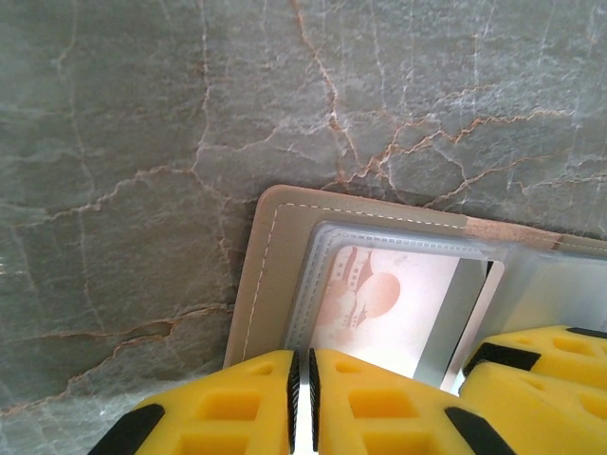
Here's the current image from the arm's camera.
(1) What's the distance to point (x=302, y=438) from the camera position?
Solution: Looks like 11 centimetres.
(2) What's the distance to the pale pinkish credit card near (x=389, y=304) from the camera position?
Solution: Looks like 10 centimetres.
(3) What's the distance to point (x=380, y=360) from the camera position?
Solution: Looks like 10 centimetres.
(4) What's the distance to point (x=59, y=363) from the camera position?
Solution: Looks like 8 centimetres.
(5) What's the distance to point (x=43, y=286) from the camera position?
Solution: Looks like 7 centimetres.
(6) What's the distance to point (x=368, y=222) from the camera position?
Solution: Looks like 9 centimetres.
